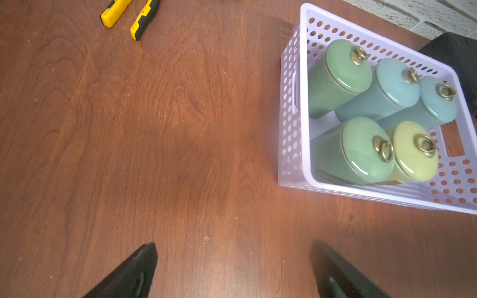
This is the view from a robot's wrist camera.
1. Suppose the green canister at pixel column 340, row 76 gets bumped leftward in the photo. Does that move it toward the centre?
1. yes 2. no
1
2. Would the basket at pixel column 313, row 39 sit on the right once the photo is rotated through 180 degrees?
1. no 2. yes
1
